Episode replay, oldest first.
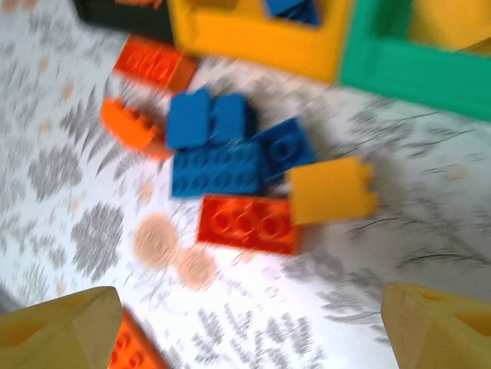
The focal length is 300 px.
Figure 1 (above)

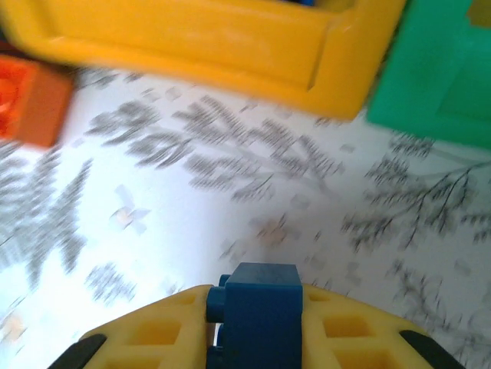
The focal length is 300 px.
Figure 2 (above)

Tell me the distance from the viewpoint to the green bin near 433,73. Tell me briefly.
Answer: 0.068 meters or so.
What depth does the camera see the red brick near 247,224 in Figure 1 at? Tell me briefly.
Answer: Roughly 0.185 meters.
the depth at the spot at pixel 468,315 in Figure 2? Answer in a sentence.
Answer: The spot at pixel 468,315 in Figure 2 sits about 0.103 meters away.
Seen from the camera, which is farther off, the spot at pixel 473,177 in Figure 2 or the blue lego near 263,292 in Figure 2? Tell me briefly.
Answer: the spot at pixel 473,177 in Figure 2
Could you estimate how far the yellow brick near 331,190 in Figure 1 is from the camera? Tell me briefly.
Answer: Around 0.160 meters.
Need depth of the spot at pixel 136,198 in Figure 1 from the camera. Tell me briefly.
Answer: Approximately 0.243 meters.
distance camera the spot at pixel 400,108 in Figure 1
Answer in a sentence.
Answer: It's about 0.186 meters away.
